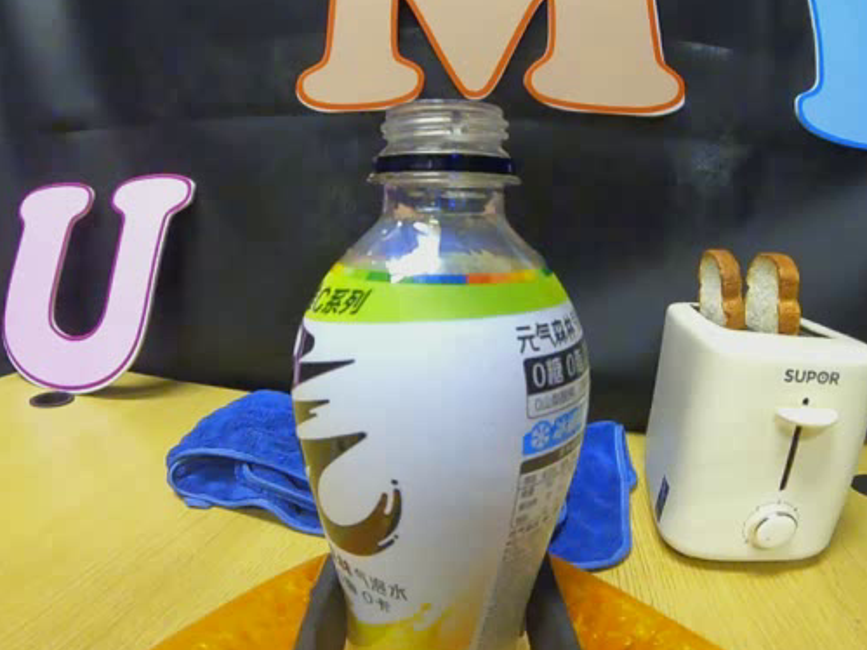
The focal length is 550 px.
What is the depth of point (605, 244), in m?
0.57
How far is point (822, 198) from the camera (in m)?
0.51
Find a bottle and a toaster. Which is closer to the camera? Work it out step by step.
Bottle: at (436, 395), depth: about 9.2 cm
Toaster: at (761, 404), depth: about 28.6 cm
Compare the depths: 9.2 < 28.6
Answer: bottle
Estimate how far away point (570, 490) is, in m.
0.42
